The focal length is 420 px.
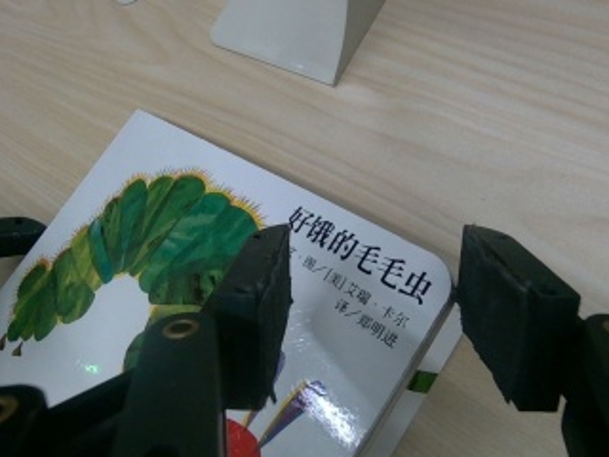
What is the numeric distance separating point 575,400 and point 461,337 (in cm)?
9.6

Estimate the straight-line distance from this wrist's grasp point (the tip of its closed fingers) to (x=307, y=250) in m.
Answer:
0.056

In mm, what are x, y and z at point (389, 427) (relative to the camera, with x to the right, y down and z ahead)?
(33, 77, 157)

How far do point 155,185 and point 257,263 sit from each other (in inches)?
5.68

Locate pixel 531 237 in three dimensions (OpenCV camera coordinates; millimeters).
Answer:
(93, 3, 161)

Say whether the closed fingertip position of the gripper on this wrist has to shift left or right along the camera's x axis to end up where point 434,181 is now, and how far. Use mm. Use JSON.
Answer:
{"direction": "right", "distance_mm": 40}

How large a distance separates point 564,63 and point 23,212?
0.929 ft

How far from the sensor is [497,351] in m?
0.079

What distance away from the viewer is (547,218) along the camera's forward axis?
0.530ft

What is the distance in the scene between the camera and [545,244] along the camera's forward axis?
15.9 centimetres

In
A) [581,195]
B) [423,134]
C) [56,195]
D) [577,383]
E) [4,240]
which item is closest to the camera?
[577,383]

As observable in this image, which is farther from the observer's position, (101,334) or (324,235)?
(101,334)

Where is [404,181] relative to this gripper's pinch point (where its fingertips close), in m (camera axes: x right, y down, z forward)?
(0.027, -0.027, 0.071)

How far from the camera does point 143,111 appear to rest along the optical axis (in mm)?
231

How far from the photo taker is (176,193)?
0.672ft

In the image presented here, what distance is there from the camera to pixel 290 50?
8.54 inches

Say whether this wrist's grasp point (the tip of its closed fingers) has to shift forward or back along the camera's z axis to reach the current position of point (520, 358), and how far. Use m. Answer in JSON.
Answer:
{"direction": "back", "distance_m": 0.040}

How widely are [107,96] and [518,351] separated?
0.248m

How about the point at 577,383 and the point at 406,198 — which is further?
the point at 406,198

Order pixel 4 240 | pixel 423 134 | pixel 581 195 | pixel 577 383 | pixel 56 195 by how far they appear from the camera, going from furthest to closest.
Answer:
pixel 56 195 → pixel 4 240 → pixel 423 134 → pixel 581 195 → pixel 577 383

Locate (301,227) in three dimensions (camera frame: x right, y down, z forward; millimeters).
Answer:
(-1, 0, 171)

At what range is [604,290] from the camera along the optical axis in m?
0.149

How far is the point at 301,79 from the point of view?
21.2 cm

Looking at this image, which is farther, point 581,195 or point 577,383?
point 581,195

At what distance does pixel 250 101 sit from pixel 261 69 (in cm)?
1.9

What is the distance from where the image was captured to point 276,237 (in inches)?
3.81

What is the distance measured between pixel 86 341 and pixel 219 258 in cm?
7.5
